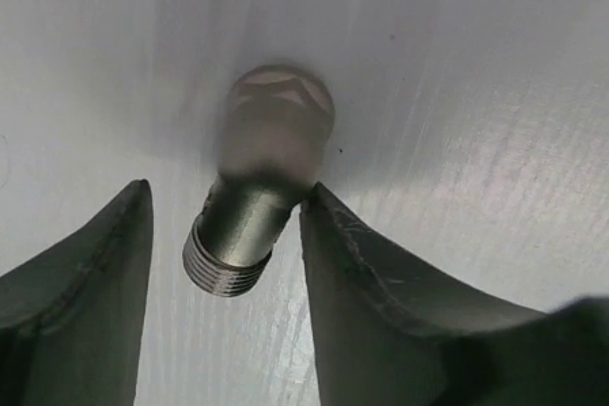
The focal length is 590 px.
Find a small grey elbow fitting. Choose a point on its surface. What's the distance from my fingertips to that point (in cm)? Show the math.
Where the fingertips would meet: pixel (228, 195), depth ≈ 14.9 cm
Small grey elbow fitting: pixel (280, 109), depth ≈ 12.6 cm
Ahead = object depth - fingertip depth = 12.6 - 14.9 = -2.3 cm
Right of the fingertips ≈ 1.2 cm
Down from the fingertips ≈ -2.1 cm
Straight-line distance = sqrt(ahead^2 + right^2 + down^2) = sqrt((-2.3)^2 + 1.2^2 + (-2.1)^2) = 3.3 cm
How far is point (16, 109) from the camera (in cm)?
16.4
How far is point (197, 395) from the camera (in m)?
0.213
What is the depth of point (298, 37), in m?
0.130
